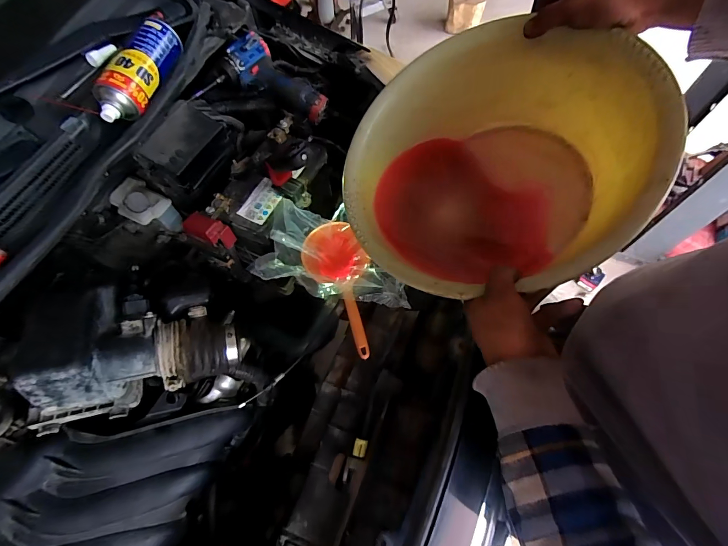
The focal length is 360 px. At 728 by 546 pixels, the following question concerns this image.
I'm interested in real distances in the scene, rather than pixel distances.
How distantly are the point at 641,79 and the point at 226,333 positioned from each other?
1.927 ft

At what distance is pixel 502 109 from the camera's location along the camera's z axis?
53.9 centimetres

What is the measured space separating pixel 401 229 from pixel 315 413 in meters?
0.340

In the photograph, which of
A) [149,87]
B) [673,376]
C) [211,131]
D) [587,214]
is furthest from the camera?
[211,131]

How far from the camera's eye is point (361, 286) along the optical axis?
1.656 feet

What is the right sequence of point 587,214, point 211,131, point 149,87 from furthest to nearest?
point 211,131
point 149,87
point 587,214

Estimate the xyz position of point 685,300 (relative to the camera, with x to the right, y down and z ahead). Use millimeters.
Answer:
(234, 20, 261)

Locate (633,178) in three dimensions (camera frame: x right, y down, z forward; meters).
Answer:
(0.310, -0.109, 0.413)

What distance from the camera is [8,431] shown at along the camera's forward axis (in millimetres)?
459

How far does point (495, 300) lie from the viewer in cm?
33.0

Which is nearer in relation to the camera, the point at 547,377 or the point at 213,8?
the point at 547,377

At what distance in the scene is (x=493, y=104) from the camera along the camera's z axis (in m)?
0.539

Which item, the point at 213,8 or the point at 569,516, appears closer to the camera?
the point at 569,516

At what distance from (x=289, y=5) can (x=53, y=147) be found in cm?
219.5

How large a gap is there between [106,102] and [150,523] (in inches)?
23.36

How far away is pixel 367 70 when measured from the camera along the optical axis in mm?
715

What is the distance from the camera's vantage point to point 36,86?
55.4 cm

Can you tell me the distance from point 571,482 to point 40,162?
72.0 cm

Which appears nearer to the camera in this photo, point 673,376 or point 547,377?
point 673,376

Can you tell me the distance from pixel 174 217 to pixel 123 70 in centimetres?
26.7

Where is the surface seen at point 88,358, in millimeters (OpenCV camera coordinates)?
(-333, 104, 437)

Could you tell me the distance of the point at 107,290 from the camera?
0.498 metres

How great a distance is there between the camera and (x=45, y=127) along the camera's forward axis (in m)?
0.548
